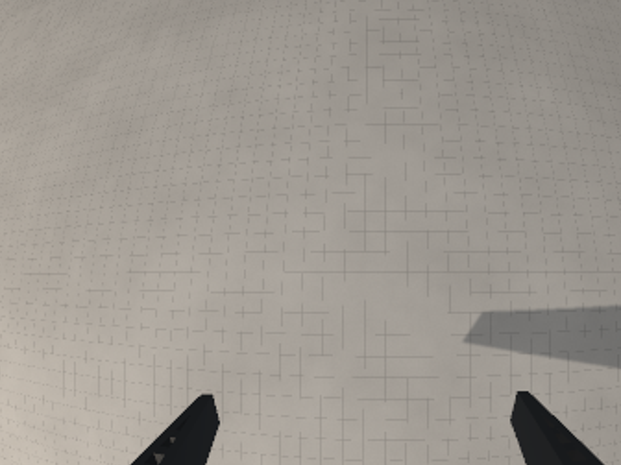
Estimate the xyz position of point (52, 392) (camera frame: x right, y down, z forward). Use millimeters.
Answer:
(-158, 89, 201)

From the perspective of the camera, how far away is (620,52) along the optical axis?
19.5 cm

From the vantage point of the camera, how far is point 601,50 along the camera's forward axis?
0.197 metres

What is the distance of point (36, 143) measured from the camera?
0.256m

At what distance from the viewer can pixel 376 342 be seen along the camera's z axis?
0.579 ft

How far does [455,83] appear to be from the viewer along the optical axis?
205 millimetres

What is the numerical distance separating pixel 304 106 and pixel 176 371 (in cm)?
15.3

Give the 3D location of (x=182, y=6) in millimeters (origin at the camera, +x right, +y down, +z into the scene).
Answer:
(-97, -167, 263)

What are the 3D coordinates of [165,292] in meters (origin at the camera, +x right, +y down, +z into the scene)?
(-0.075, 0.029, 0.202)

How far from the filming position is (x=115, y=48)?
0.264 m

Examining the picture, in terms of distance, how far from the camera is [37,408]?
0.658 feet

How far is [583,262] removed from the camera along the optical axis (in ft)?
0.549

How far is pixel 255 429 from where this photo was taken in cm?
17.5
